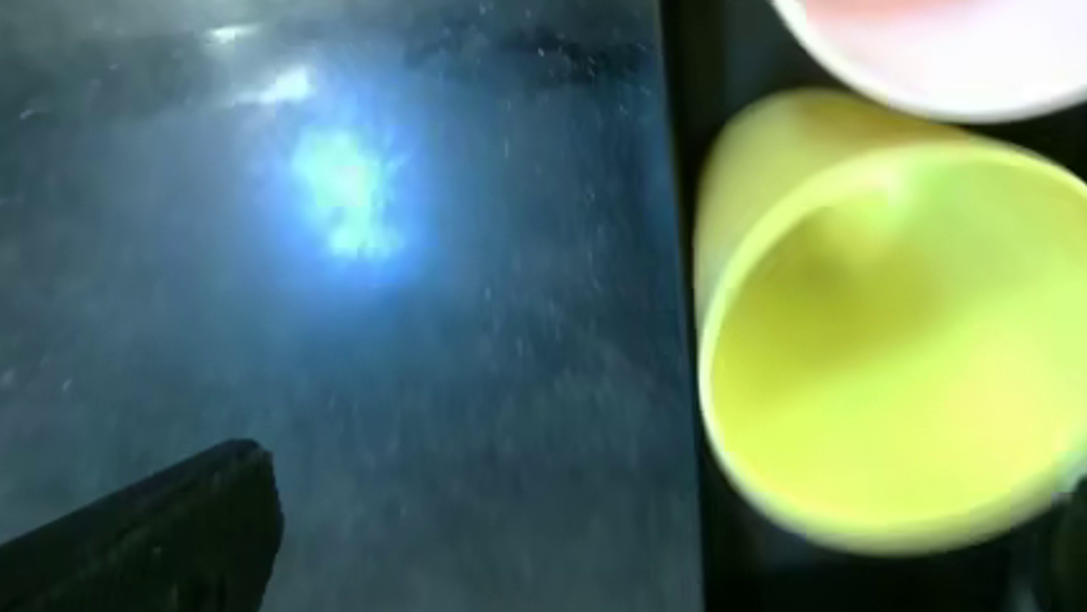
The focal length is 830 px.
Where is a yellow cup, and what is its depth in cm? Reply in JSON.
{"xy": [924, 320], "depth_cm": 17.9}
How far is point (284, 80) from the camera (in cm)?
20.1
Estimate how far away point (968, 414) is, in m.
0.165
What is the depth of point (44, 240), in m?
0.209
